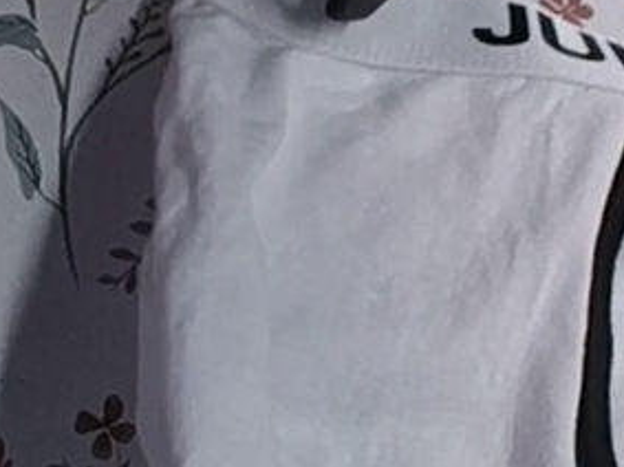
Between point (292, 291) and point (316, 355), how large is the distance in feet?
0.04

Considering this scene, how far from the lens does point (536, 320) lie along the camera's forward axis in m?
0.15

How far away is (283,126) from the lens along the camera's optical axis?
0.16 m

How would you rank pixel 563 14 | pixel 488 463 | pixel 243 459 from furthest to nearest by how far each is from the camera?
pixel 563 14 → pixel 488 463 → pixel 243 459

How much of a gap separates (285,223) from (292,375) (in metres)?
0.03

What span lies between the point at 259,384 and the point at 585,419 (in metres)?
0.07

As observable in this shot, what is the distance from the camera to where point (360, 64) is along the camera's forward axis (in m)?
0.17

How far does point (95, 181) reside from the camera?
6.33 inches

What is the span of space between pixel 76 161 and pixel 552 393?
0.374ft

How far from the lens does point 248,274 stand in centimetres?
14.2

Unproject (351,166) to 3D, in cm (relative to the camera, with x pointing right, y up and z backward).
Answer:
(0.8, 1.4, -15.9)

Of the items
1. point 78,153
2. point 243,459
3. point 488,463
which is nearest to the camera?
point 243,459

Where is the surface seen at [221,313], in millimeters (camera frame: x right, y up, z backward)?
(-16, -15, -135)

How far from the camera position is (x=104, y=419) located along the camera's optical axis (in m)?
0.14

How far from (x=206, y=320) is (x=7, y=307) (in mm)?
48

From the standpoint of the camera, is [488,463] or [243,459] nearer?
[243,459]

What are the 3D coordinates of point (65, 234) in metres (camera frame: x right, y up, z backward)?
(-0.053, 0.000, -0.156)

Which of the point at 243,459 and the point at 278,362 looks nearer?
the point at 243,459

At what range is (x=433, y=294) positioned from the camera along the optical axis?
149 mm

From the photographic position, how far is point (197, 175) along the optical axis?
149 mm

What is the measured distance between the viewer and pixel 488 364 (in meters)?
0.15

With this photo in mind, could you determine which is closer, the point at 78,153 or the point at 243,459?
the point at 243,459

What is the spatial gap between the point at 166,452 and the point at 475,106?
0.333 ft
